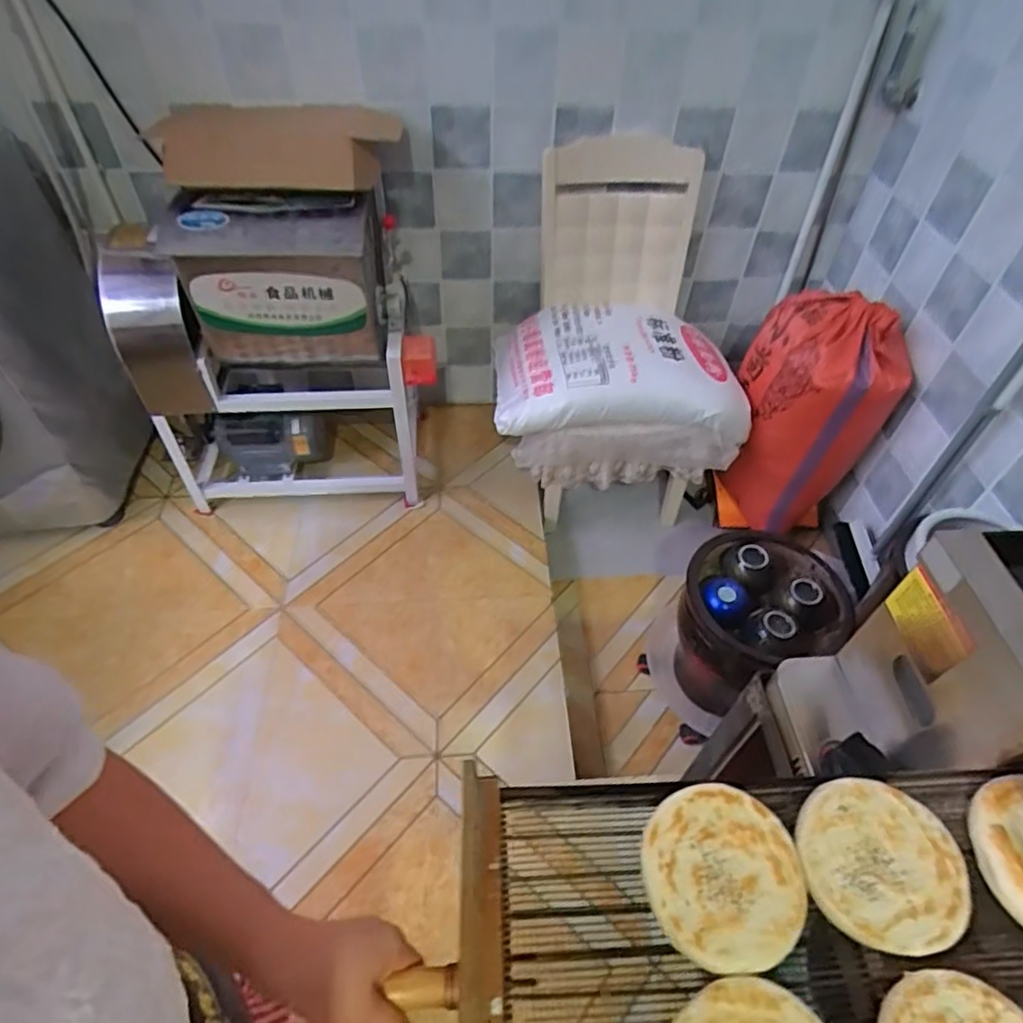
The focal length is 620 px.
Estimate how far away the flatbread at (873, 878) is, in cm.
50.1
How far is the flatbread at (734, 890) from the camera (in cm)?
49.6
